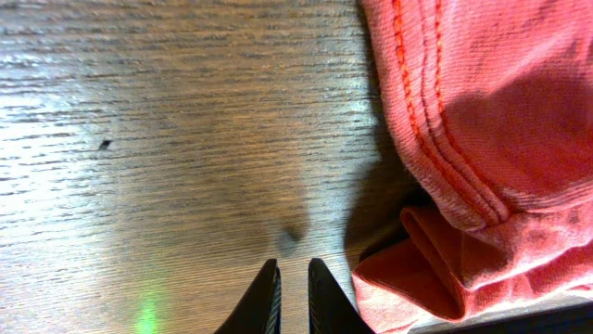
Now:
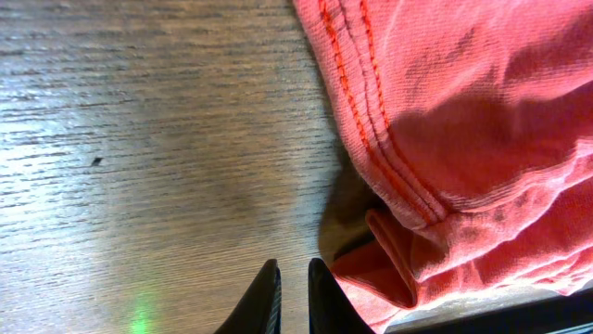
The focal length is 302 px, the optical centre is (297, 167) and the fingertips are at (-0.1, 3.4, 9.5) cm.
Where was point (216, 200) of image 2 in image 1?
[237, 193]
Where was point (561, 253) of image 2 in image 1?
out of view
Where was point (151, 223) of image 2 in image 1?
[164, 216]
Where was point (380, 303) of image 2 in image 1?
[405, 308]
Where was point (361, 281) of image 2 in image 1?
[395, 286]
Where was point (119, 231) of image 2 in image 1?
[128, 225]
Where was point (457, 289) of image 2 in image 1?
[506, 299]
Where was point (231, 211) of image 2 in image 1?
[253, 206]
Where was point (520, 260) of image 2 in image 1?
[576, 267]
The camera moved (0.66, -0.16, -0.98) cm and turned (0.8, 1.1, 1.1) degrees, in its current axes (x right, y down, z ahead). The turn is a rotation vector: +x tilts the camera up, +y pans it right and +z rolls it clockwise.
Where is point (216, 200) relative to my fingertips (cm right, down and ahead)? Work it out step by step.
Same point in image 1: (237, 193)
Lens distortion: small
Corrected for the turn = (237, 193) rotated by (-0.8, -1.1, -1.1) degrees = (231, 199)
Shift in x = 231 − 216 = 15 px
Pixels from centre = 231 − 297 = -66 px
Depth = (focal length × move right − pixels from centre × move ahead) ÷ shift = (302 × 0.66 − (-66) × (-0.98)) ÷ 15 = (199.32 − 64.68) ÷ 15 = 134.64 ÷ 15 = 9.0 cm
Right of the camera = (x − centre x) × depth ÷ focal length = (216 − 297) × 9.0 ÷ 302 = -2.4 cm
Down from the camera = (y − centre y) × depth ÷ focal length = (200 − 167) × 9.0 ÷ 302 = 1.0 cm
Offset = (right, down, depth) − fingertips = (-2.4, 1.0, 9.0) − (-0.1, 3.4, 9.5) = (-2.3, -2.4, -0.5) cm
Between the fingers? no
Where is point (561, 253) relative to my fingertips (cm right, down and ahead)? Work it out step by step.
Same point in image 1: out of view, so can't triangulate
Estimated depth ≈ 10.0 cm
Right of the camera ≈ 8.9 cm
Down from the camera ≈ 2.9 cm
Offset = (right, down, depth) − fingertips = (8.9, 2.9, 10.0) − (-0.1, 3.4, 9.5) = (9.0, -0.5, 0.5) cm
Between the fingers? no
